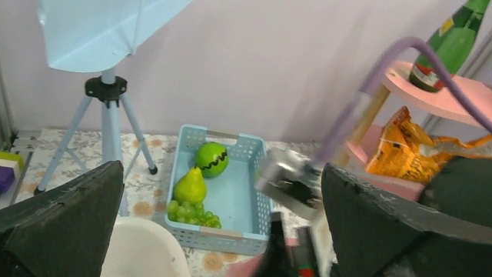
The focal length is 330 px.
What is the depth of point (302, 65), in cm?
82.9
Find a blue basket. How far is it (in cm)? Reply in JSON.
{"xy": [242, 205], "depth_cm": 75.5}
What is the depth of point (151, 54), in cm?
73.6
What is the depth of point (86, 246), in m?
0.110
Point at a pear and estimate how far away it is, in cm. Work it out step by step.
Position in the image: (190, 191)
Edges: (181, 178), (202, 200)
Apparent size = sqrt((202 - 181)^2 + (200 - 178)^2) = 30 px
Real size: about 6.3 cm
Distance from the camera = focal length * real size / apparent size = 330 * 6.3 / 30 = 69.3 cm
